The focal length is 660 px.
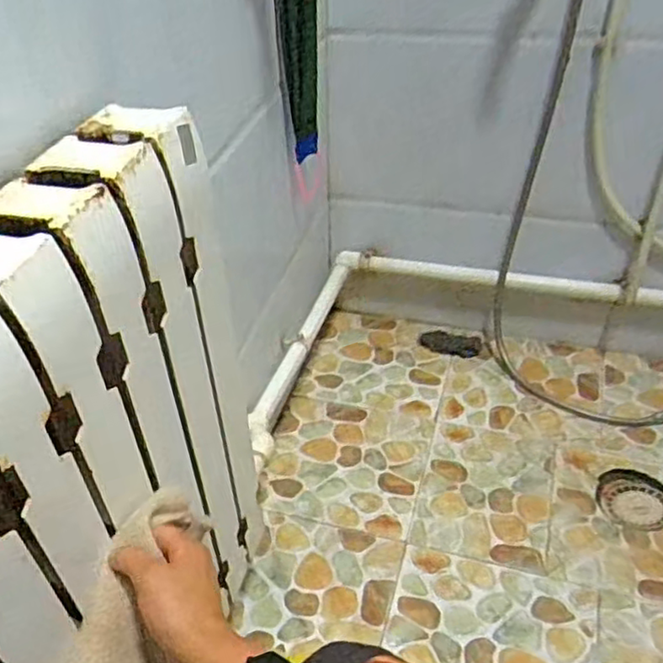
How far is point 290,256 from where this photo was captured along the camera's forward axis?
46.70 inches

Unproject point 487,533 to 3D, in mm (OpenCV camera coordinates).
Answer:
(254, 335, 1067)

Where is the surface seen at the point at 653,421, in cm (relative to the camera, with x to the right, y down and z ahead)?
(59.0, 17.8, 127.3)

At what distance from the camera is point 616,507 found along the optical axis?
1131mm

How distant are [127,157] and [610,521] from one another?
38.23 inches

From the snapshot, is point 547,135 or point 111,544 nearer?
point 111,544

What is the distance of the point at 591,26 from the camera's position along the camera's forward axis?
1.10m

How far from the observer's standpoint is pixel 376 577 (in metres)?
0.99

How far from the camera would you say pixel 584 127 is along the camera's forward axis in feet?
3.95

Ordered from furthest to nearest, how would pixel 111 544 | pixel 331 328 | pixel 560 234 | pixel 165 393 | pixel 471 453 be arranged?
1. pixel 331 328
2. pixel 560 234
3. pixel 471 453
4. pixel 165 393
5. pixel 111 544

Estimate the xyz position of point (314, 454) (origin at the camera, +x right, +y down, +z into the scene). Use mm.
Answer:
(-32, 231, 1193)

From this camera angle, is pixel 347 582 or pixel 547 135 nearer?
pixel 347 582

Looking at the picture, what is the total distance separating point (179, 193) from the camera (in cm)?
55.7

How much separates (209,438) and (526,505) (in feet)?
2.14

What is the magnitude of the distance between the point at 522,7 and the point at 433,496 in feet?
2.54

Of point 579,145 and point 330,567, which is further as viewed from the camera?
point 579,145

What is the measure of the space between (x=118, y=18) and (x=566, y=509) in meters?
0.95

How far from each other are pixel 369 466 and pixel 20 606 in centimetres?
82.8

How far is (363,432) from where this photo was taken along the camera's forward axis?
4.077 feet

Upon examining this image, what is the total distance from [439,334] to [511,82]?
0.46 meters

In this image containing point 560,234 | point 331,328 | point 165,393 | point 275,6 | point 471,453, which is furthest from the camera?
point 331,328

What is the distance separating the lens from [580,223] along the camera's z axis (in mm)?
1295

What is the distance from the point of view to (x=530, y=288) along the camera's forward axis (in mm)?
1417
